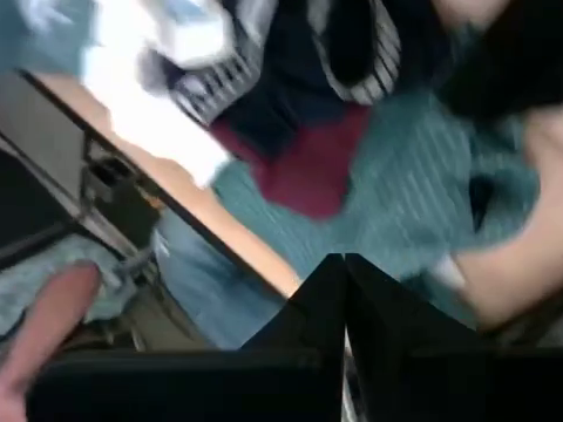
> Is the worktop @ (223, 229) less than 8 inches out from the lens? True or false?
false
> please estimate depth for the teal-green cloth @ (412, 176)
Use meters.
0.305 meters
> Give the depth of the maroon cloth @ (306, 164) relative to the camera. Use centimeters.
30.9 centimeters
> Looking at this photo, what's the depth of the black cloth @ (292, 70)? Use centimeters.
25.6 centimeters
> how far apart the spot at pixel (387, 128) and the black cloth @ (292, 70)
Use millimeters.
89 millimeters
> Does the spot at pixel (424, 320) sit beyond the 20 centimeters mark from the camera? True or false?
false
